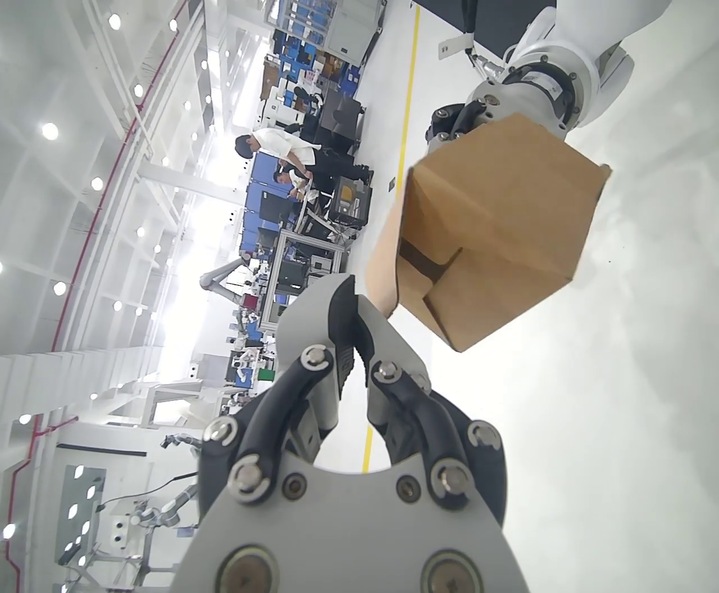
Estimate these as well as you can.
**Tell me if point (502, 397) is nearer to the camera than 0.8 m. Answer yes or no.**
yes

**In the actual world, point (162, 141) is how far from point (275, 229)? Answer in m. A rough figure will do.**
5.5

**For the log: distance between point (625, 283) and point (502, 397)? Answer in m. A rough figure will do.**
0.2

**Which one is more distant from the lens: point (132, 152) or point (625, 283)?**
point (132, 152)

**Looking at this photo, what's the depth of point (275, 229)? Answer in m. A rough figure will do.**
3.9

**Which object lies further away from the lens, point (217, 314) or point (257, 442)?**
point (217, 314)

